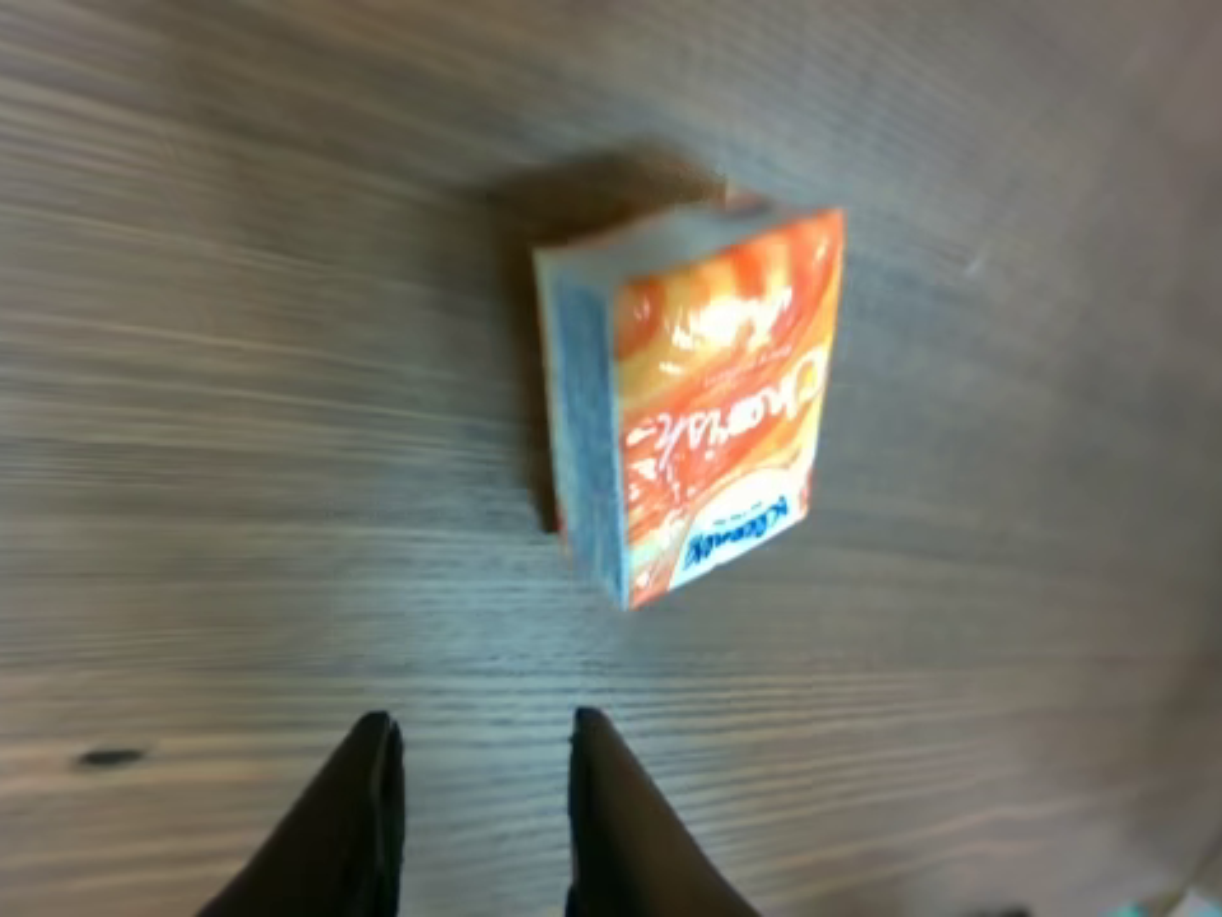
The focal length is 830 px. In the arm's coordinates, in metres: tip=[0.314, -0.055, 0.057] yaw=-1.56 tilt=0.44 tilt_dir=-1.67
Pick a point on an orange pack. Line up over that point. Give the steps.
Orange pack: at (693, 296)
Going straight down, the gripper lands at: (322, 474)
Gap right in the image: about 0.053 m
Gap up in the image: about 0.036 m
Image right, in the arm's axes = (cos(yaw), sin(yaw)) = (cos(-1.56), sin(-1.56)) = (0.011, -1.000)
Image up, in the arm's axes = (-sin(yaw), cos(yaw)) = (1.000, 0.011)
Move = gap right * image right + gap up * image up = 0.053 * (0.011, -1.000) + 0.036 * (1.000, 0.011) = (0.037, -0.053) m
Goal = tip + move = (0.314, -0.055) + (0.037, -0.053) = (0.351, -0.108) m
Length of the move = sqrt(0.037^2 + (-0.053)^2) = 0.065 m
Already lined up (within 0.02 m)? 0.065 >= 0.02, so no
